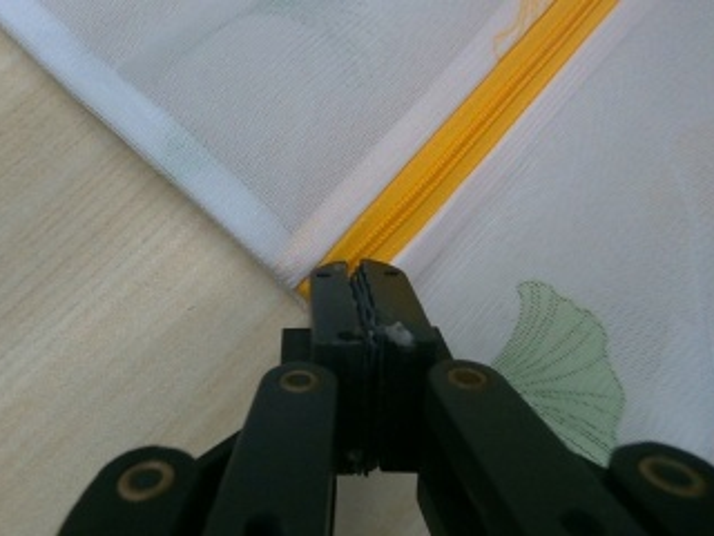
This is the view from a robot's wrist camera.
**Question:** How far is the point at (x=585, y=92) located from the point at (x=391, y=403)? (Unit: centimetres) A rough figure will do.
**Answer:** 10 centimetres

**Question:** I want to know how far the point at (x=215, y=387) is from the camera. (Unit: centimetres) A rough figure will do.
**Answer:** 11 centimetres

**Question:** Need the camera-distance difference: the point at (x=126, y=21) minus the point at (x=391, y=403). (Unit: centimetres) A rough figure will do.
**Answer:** 4 centimetres

